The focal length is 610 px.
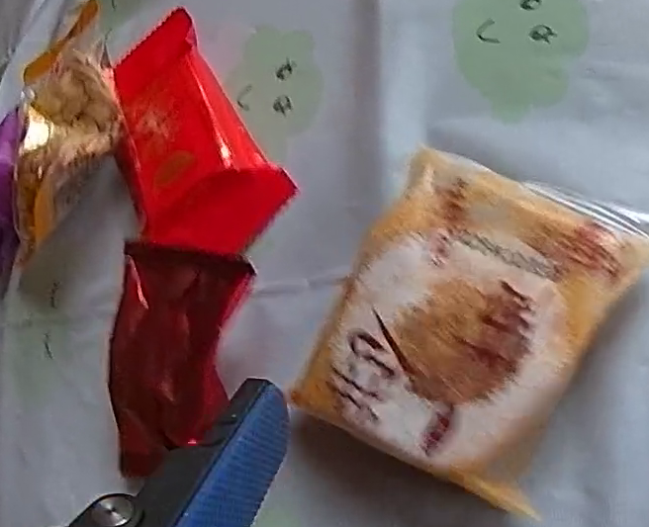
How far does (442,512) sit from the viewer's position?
14.4cm

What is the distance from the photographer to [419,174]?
15.6cm

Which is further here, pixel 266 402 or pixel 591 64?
pixel 591 64

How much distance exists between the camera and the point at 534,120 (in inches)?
6.45

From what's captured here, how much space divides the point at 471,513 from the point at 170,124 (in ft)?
0.526

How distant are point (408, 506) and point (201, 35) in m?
0.199

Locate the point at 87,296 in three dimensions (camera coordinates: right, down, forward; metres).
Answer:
(-0.094, 0.014, 0.227)

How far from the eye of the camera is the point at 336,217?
7.27 inches

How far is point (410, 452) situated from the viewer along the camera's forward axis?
0.129 meters

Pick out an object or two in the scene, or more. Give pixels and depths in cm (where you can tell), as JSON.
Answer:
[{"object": "dark red packet", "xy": [171, 340], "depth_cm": 17.0}, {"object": "orange pastry packet", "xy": [468, 310], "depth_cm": 13.5}, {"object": "bright red packet", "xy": [191, 142], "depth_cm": 20.3}, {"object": "clear bag", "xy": [67, 142]}]

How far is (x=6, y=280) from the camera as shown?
0.264 meters

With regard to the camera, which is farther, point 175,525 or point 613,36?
point 613,36

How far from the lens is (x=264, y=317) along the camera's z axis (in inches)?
7.31

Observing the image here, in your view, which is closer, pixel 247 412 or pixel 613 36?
pixel 247 412

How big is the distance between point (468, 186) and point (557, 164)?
0.099 ft

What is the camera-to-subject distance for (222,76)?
0.229 meters

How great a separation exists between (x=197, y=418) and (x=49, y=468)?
3.85 inches

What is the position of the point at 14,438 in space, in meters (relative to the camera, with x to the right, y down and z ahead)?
(-0.136, 0.074, 0.229)
